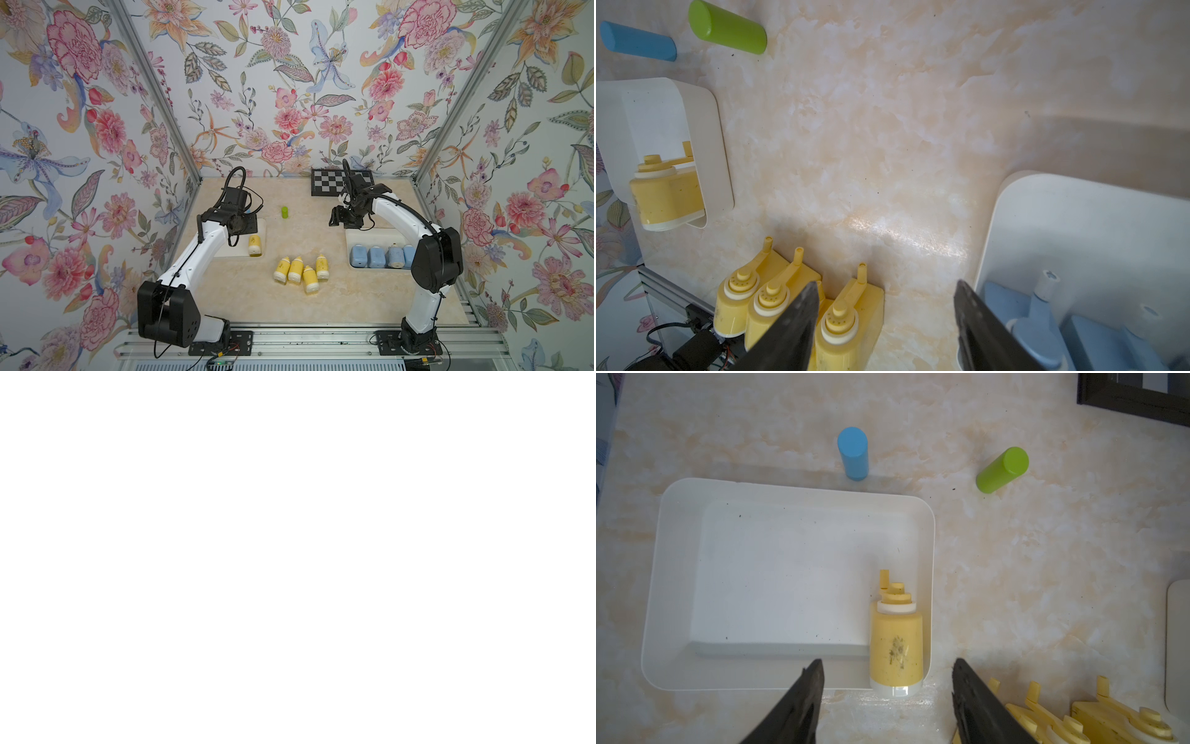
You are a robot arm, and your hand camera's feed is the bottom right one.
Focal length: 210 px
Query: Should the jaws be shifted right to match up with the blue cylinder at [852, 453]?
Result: no
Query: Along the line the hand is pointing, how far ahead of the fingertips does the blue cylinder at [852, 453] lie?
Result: Approximately 0.161 metres.
